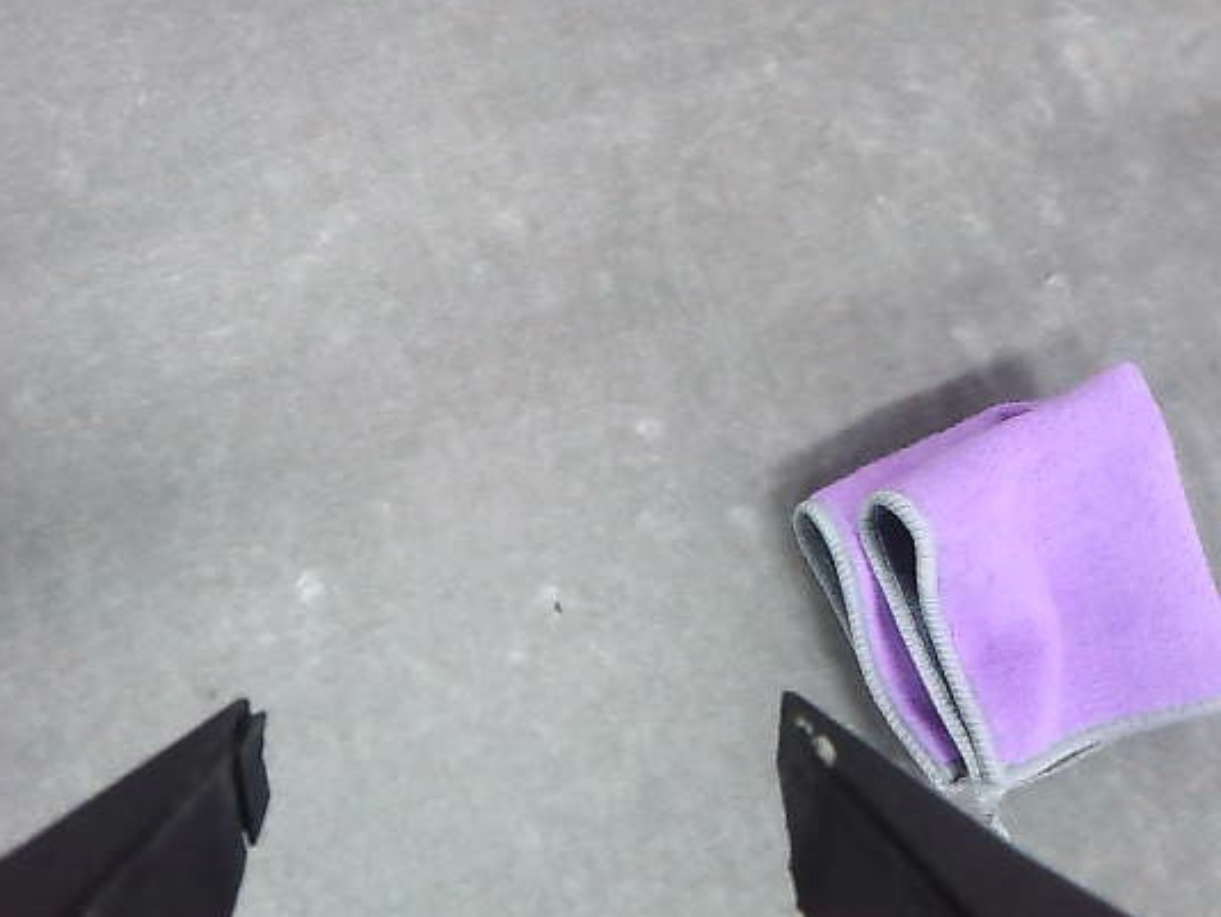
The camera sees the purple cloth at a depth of 356 mm.
